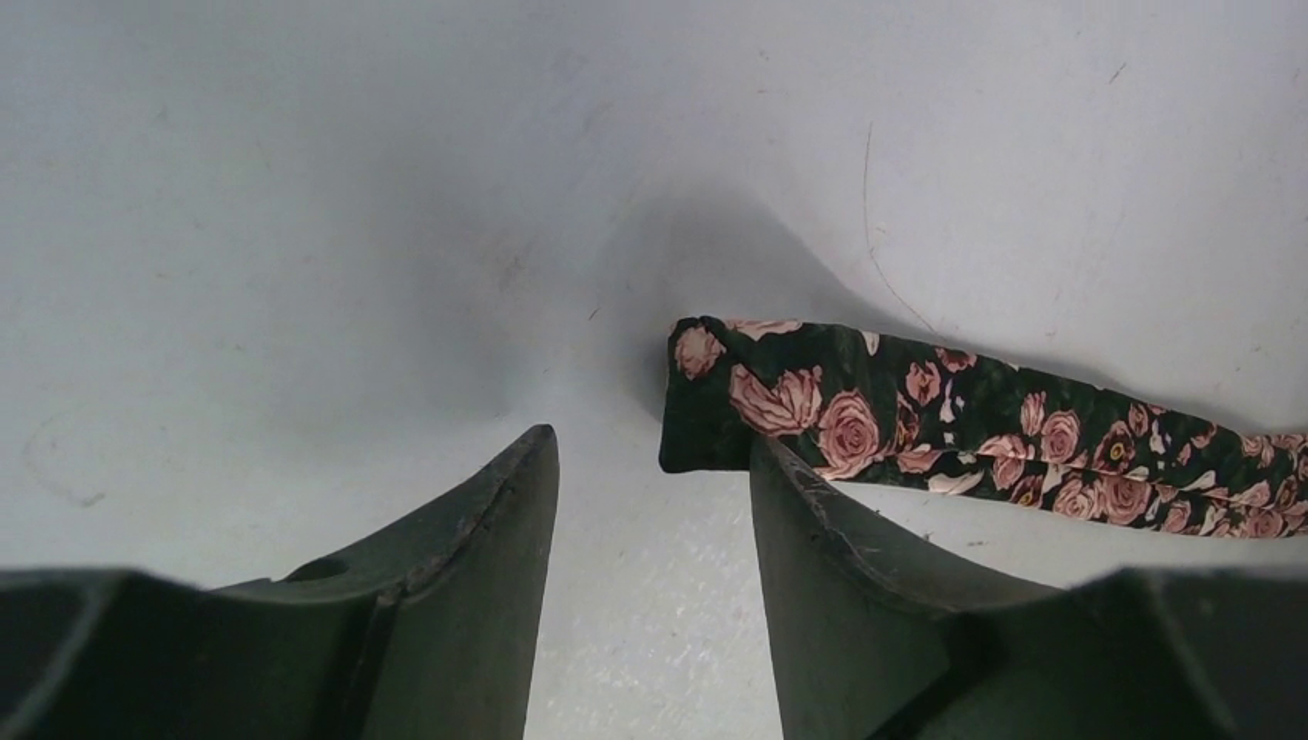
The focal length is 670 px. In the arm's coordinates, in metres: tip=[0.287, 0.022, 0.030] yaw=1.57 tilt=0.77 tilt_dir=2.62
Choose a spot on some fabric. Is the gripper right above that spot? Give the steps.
Fabric: pixel (901, 412)
Going straight down, the gripper lands at: (613, 424)
Offset right in the image ≈ 0.085 m
Offset up in the image ≈ -0.005 m
Image right, in the arm's axes = (cos(yaw), sin(yaw)) = (cos(1.57), sin(1.57)) = (0.001, 1.000)
Image up, in the arm's axes = (-sin(yaw), cos(yaw)) = (-1.000, 0.001)
Move = offset right × image right + offset up × image up = 0.085 × (0.001, 1.000) + (-0.005) × (-1.000, 0.001) = (0.005, 0.085) m
New position = tip + move = (0.287, 0.022) + (0.005, 0.085) = (0.292, 0.107) m
Distance to move = √(0.005² + 0.085²) = 0.085 m
Lined up (within 0.02 m)? 0.085 ≥ 0.02, so no
